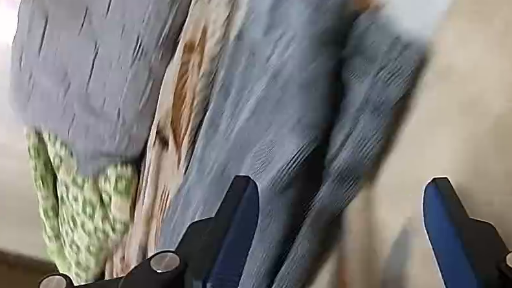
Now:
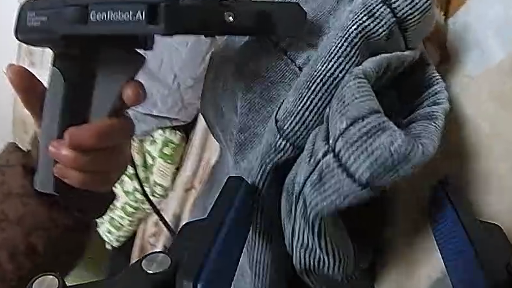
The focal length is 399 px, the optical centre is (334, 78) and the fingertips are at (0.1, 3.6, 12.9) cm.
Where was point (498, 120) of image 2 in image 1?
[422, 105]
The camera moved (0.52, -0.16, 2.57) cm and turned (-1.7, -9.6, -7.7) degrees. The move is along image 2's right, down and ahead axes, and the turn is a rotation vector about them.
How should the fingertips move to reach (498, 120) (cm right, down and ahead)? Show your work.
Same point in image 1: (422, 105)
Lens distortion: too large to triangulate
Depth ≈ 11.5 cm
Right of the camera ≈ 5.0 cm
Down from the camera ≈ 1.3 cm
Offset = (right, down, depth) - fingertips = (5.0, 1.3, 11.5) - (0.1, 3.6, 12.9) = (4.9, -2.3, -1.4) cm
Between the fingers? no
